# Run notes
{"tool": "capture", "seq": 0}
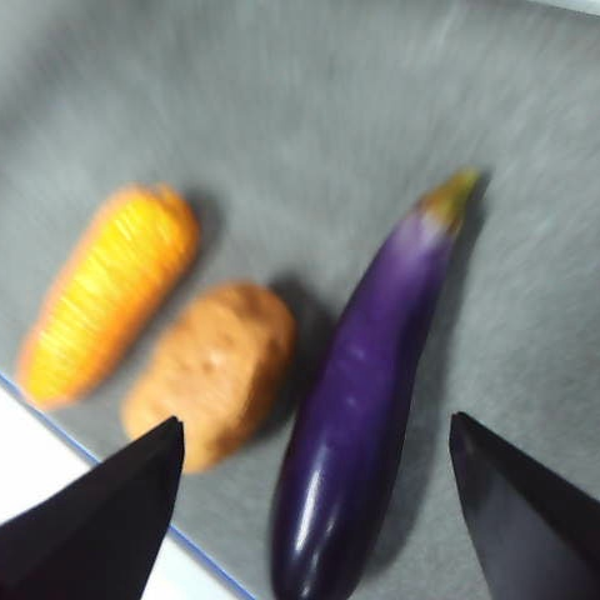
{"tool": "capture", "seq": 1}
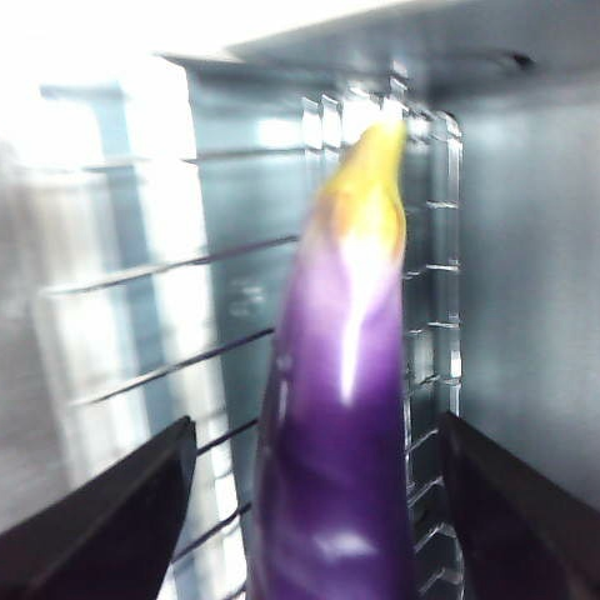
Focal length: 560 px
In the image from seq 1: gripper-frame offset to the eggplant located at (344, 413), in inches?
0.2 right, 0.7 up, 0.8 back
